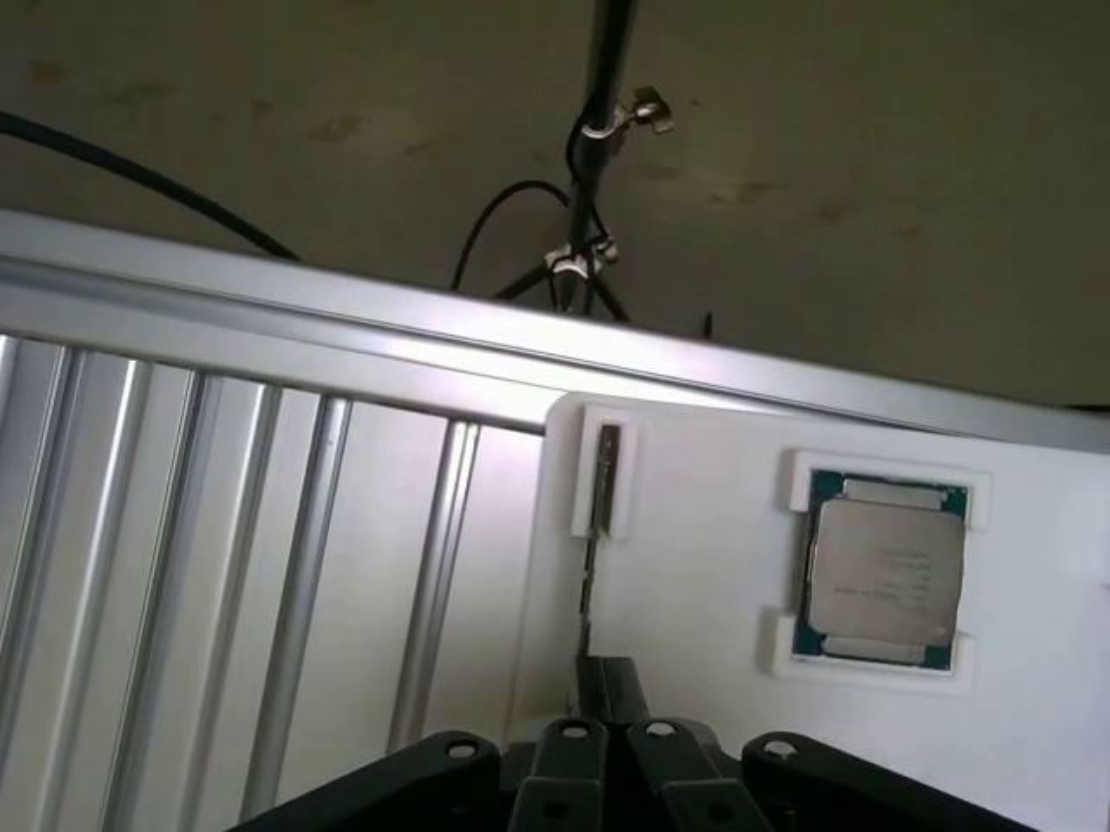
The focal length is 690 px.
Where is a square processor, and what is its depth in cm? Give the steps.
Position in the image: (885, 541)
Edges: (872, 662), (892, 481)
Apparent size = √((892 - 872)² + (662 - 481)²) = 182 px
Actual size ≈ 5.1 cm
Depth = focal length × actual size / apparent size = 690 × 5.1 / 182 = 19.3 cm
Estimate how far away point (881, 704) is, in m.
0.201
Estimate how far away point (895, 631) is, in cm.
18.9
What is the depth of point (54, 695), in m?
0.204
